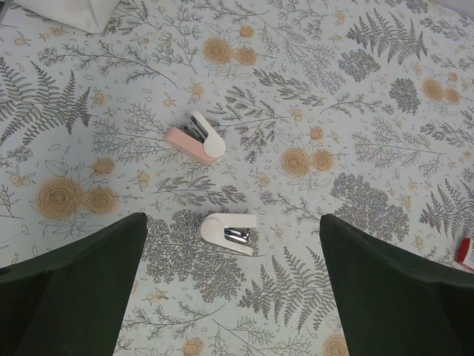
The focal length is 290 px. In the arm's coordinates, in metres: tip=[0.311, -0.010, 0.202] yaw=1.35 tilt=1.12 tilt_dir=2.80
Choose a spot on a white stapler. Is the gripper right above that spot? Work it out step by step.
White stapler: pixel (229, 231)
Going straight down, the gripper lands at: (193, 234)
Error right in the picture ≈ 0.037 m
Error up in the picture ≈ 0.003 m
Picture right, in the arm's axes = (cos(yaw), sin(yaw)) = (cos(1.35), sin(1.35)) = (0.219, 0.976)
Picture up, in the arm's axes = (-sin(yaw), cos(yaw)) = (-0.976, 0.219)
Move = error right × picture right + error up × picture up = 0.037 × (0.219, 0.976) + 0.003 × (-0.976, 0.219) = (0.005, 0.037) m
Target = tip + move = (0.311, -0.010) + (0.005, 0.037) = (0.316, 0.027) m
Length of the move = √(0.005² + 0.037²) = 0.037 m
Lined up (within 0.02 m)? 0.037 ≥ 0.02, so no
